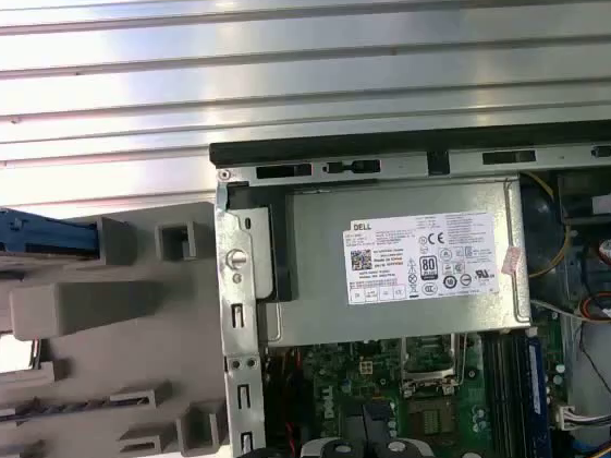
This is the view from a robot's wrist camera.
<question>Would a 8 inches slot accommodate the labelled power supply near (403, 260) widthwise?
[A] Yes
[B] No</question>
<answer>[A] Yes</answer>
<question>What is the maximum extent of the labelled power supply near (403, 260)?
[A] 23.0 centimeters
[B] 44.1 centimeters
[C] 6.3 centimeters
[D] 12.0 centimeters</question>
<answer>[D] 12.0 centimeters</answer>
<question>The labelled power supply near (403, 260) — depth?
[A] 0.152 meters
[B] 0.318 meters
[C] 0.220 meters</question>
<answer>[C] 0.220 meters</answer>
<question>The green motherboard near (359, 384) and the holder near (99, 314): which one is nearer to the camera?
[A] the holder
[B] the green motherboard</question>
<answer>[A] the holder</answer>
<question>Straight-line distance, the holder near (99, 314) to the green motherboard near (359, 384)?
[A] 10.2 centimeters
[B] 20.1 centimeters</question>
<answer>[B] 20.1 centimeters</answer>
